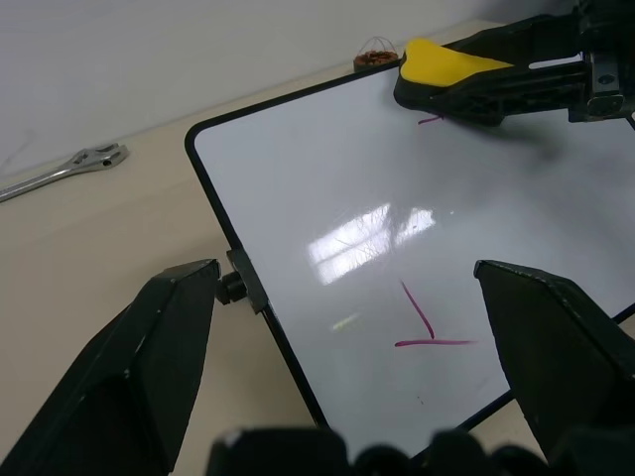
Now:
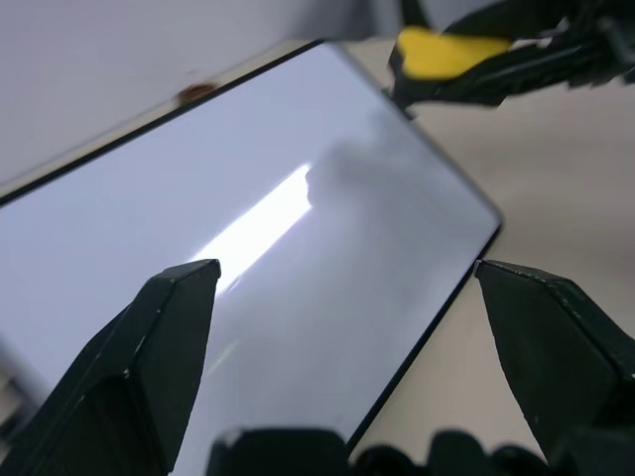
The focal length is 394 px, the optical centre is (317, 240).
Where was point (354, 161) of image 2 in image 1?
[553, 147]
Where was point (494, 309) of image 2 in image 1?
on the gripper
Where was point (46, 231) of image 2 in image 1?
[273, 143]
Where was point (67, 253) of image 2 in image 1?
[285, 165]
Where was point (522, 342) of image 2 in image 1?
on the gripper
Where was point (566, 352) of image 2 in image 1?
on the gripper
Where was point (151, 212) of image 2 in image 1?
[355, 149]
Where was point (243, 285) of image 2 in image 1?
[419, 234]
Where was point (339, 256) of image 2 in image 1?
[515, 236]
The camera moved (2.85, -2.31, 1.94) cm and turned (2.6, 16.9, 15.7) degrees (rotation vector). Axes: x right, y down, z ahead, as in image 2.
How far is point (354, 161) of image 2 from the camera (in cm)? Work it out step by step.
Match in image 1: (553, 147)
Lens distortion: small
With the camera's turn undone = (553, 147) rotated by (-2.6, -16.9, -15.7) degrees = (389, 136)
Shift in x = 389 − 354 = 35 px
Pixels from centre = 389 − 317 = 72 px
Depth = (focal length × move right − pixels from centre × move ahead) ÷ shift = (394 × 2.85 − 72 × 1.94) ÷ 35 = (1122.9 − 139.68) ÷ 35 = 983.22 ÷ 35 = 28.1 cm
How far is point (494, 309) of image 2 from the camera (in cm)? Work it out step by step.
Match in image 1: it moves with the camera, so can't triangulate
Depth by eye ≈ 9.7 cm
